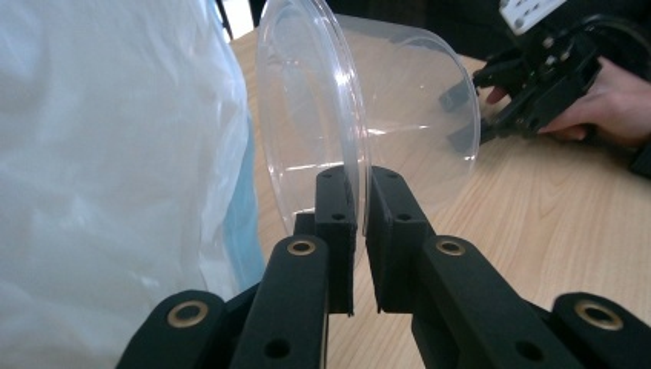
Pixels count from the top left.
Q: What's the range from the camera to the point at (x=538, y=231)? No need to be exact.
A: 11 inches.
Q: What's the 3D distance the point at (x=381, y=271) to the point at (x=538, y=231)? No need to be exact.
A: 10 inches.
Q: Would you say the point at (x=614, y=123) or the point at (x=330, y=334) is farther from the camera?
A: The point at (x=614, y=123).
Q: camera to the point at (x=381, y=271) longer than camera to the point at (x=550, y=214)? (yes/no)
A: No.
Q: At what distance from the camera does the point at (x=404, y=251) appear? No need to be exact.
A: 3 inches.
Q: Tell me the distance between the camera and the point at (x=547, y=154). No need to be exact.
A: 13 inches.
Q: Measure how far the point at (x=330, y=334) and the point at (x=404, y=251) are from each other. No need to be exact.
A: 7 inches.
